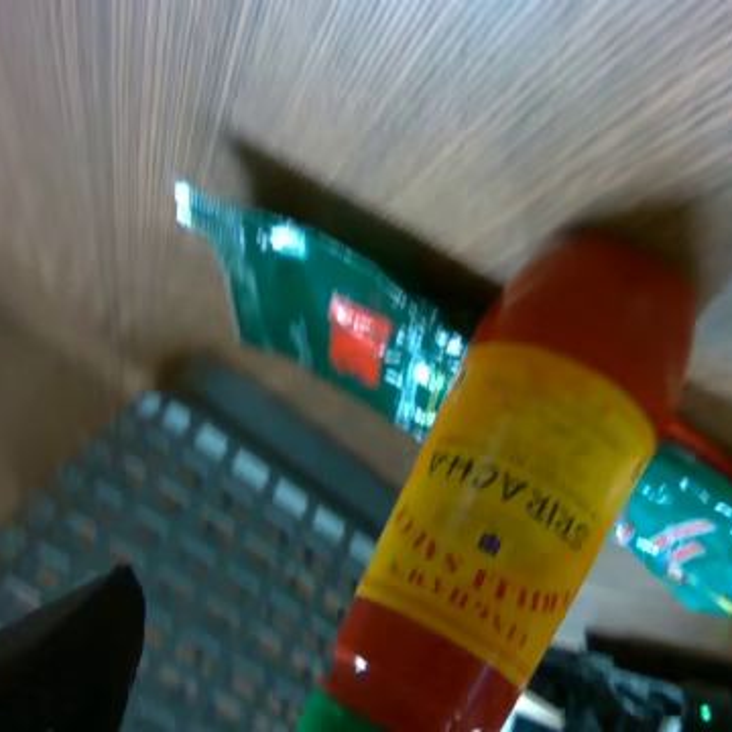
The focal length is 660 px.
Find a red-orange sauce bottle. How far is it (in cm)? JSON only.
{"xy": [556, 413], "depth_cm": 16.2}
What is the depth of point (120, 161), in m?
0.311
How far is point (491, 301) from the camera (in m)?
0.253
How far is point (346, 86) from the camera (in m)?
0.201
